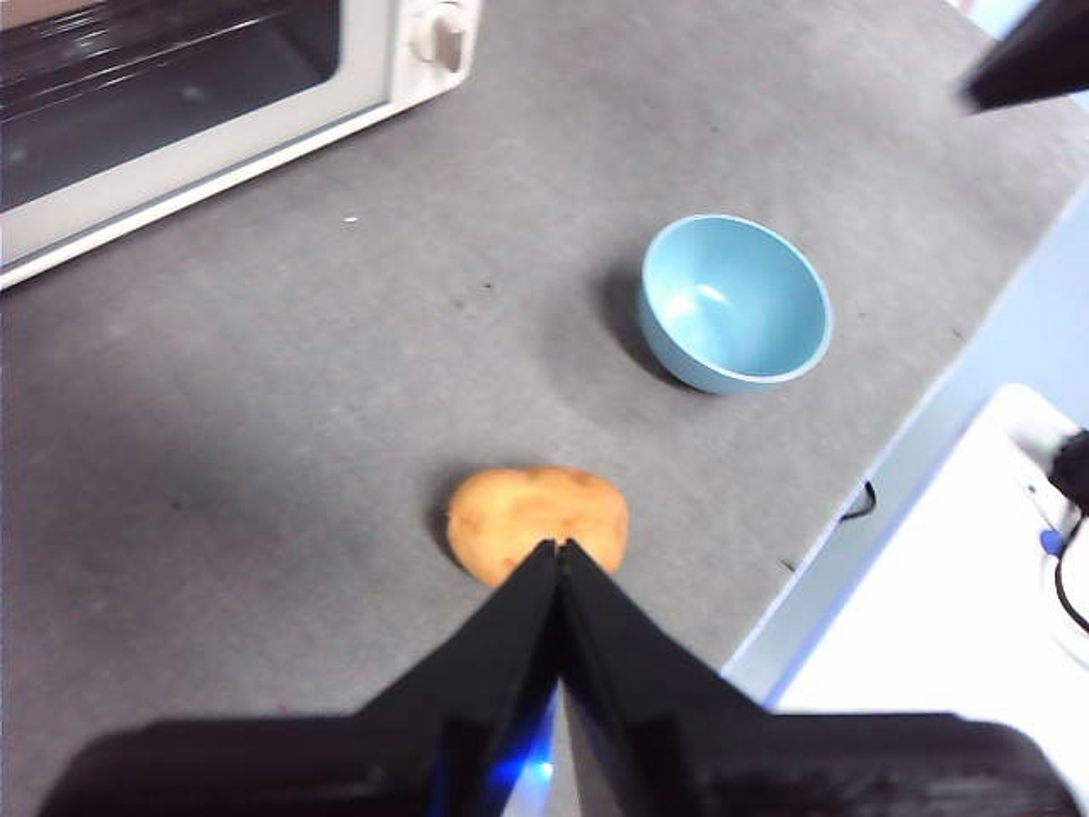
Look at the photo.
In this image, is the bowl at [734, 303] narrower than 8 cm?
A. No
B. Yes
A.

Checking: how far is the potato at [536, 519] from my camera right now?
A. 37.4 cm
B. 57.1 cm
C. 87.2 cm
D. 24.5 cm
A.

